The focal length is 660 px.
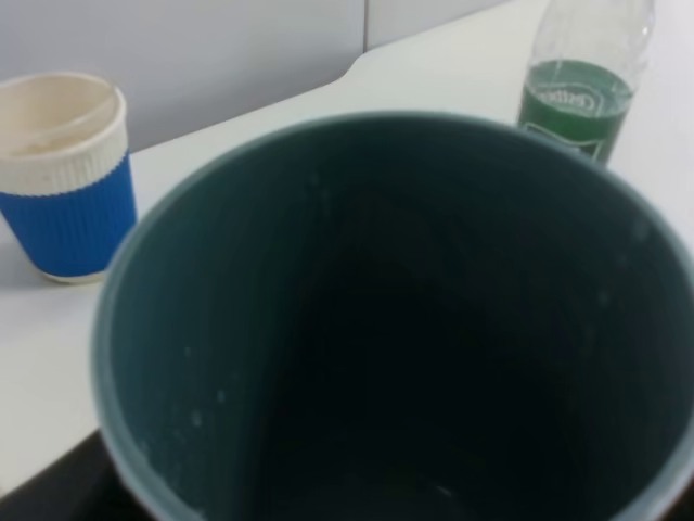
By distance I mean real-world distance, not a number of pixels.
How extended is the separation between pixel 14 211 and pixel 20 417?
97mm

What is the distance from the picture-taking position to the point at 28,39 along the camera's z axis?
1.310ft

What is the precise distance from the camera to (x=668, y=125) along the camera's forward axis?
1.680ft

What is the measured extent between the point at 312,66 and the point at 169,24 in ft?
0.464

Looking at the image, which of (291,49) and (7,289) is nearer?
(7,289)

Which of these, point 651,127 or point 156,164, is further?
point 651,127

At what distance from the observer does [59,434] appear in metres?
0.248

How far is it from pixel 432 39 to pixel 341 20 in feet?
0.336

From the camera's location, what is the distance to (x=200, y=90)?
0.501 meters

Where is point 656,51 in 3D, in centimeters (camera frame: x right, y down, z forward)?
(28.9, -20.3, 63.2)

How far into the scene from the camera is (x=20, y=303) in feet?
0.975

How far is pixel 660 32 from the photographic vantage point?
2.209 ft

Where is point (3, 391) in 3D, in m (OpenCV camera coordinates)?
(-0.137, 0.049, 0.260)

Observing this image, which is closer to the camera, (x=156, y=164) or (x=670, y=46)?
(x=156, y=164)

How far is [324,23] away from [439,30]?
14.1cm

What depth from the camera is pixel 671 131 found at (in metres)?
0.504

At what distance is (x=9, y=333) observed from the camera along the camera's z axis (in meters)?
0.283
